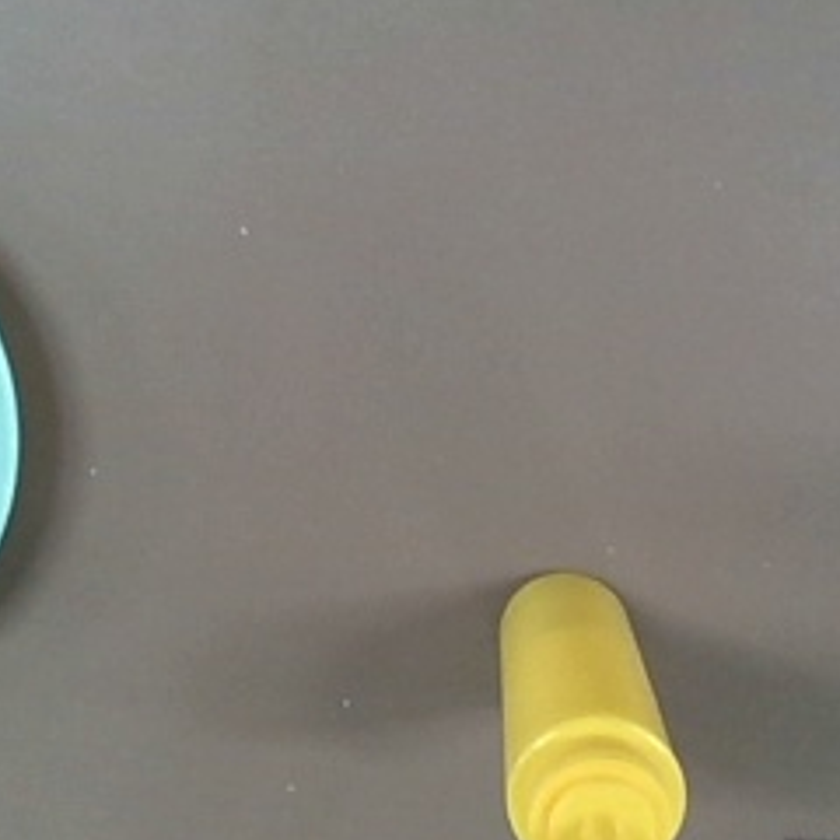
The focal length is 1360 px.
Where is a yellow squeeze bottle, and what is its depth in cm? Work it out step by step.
Pixel: (596, 782)
Edges: (507, 810), (674, 836)
Size in the image = √((674 − 507)² + (836 − 810)²) = 169 px
Actual size ≈ 4.4 cm
Distance from the camera = focal length × actual size ÷ size in the image = 1360 × 4.4 ÷ 169 = 35.4 cm
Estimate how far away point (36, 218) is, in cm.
47.3
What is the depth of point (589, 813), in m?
0.36
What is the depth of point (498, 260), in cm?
47.5
